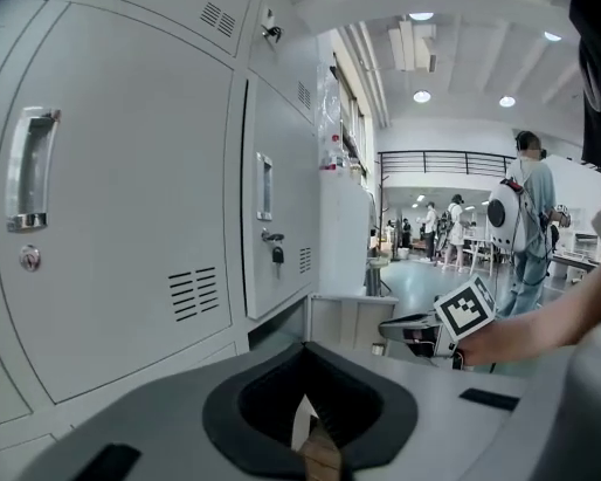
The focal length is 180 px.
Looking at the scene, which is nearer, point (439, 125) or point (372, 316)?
point (372, 316)

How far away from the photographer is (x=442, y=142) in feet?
14.948

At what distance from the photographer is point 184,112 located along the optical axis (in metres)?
0.177

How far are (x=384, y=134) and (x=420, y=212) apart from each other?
2952 millimetres

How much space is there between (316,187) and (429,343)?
45.0cm

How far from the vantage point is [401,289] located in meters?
2.334

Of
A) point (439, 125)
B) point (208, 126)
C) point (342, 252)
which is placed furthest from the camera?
point (439, 125)

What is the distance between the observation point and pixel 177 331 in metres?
0.177

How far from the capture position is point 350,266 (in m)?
0.692

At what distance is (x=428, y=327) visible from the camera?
0.716 feet

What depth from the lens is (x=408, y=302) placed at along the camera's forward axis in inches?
75.72

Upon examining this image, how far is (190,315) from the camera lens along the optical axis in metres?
0.195

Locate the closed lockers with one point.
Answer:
(97,196)

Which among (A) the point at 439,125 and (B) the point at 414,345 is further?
(A) the point at 439,125

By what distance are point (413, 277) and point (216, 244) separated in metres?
3.425

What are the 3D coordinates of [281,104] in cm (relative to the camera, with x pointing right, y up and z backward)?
(-4.0, 29.3, -33.6)

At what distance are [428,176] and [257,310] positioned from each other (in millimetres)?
6676

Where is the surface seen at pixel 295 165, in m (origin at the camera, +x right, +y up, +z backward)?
(-0.012, 0.170, -0.390)
